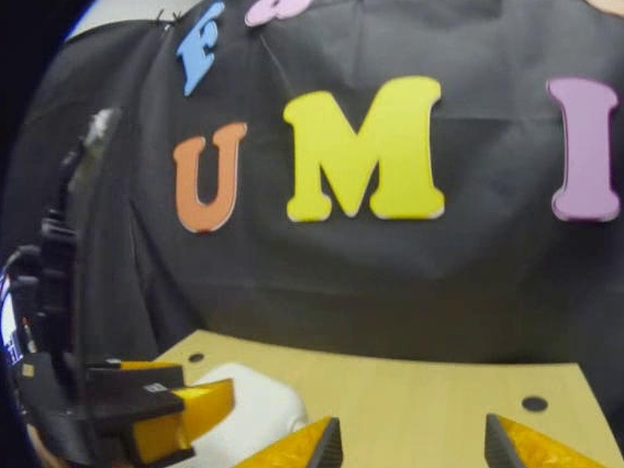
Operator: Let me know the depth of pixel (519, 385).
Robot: about 583mm
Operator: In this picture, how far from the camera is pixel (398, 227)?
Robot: about 727mm
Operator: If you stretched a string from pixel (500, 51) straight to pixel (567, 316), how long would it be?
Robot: about 673mm
